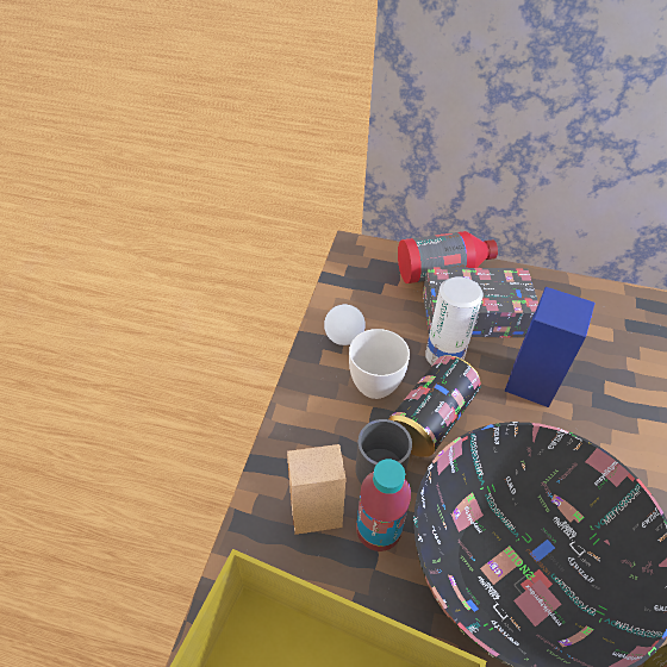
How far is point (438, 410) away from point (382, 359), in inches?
5
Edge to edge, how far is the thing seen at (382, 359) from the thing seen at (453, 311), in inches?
2
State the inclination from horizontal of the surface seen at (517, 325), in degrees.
90
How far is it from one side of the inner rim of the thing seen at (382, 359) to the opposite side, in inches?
3
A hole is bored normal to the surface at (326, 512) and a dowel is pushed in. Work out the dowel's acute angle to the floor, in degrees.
0
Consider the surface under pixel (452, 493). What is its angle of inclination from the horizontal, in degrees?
51
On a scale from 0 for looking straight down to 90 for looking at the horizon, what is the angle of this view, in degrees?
40
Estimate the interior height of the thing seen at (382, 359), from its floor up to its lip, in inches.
3
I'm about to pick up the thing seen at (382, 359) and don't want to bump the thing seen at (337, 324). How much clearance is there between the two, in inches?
1
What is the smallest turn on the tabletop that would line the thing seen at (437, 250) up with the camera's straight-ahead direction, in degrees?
76
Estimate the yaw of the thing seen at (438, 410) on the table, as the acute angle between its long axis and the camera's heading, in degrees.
36
